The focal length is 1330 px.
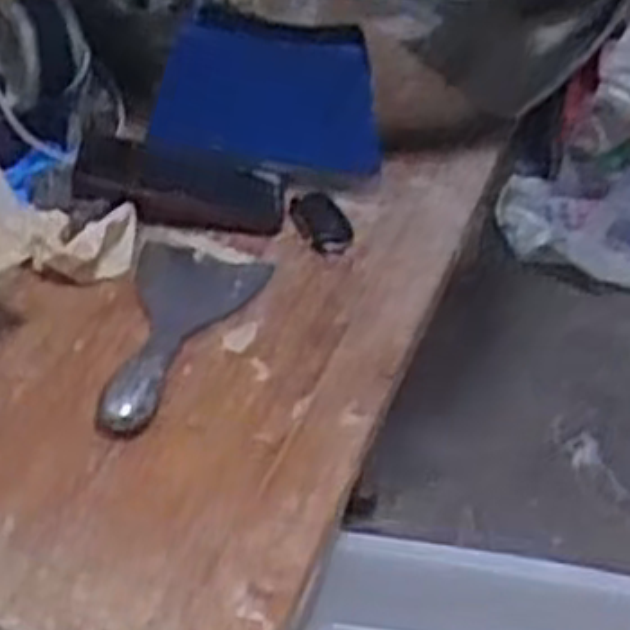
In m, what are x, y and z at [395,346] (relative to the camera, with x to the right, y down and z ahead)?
(0.053, 0.021, 0.895)

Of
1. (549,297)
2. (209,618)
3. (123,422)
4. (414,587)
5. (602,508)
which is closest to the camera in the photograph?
(209,618)

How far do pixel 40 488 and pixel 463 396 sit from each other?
1.000 m

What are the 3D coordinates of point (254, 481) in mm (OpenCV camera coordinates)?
(-36, 98, 780)

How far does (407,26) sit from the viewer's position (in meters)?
1.028

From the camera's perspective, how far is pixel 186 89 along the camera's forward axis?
39.86 inches

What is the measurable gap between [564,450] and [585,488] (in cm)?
5.7

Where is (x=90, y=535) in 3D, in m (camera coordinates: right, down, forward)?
(-0.124, 0.122, 0.726)

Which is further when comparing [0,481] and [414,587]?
[414,587]

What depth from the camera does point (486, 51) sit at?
1.084 meters

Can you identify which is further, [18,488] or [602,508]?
[602,508]

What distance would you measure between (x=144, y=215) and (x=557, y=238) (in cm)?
107.3

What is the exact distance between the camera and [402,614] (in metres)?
0.938

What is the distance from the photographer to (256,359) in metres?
0.869

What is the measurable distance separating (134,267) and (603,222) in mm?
1131

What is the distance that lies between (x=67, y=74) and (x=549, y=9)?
38.6 centimetres

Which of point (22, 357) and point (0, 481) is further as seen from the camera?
point (22, 357)

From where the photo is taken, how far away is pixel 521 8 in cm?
102.8

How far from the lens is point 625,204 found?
189.3 cm

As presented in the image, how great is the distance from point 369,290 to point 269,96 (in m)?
0.183

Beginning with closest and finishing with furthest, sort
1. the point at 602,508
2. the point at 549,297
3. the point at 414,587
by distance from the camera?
the point at 414,587, the point at 602,508, the point at 549,297

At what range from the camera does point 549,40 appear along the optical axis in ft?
3.617

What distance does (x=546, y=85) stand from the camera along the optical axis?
1.178m
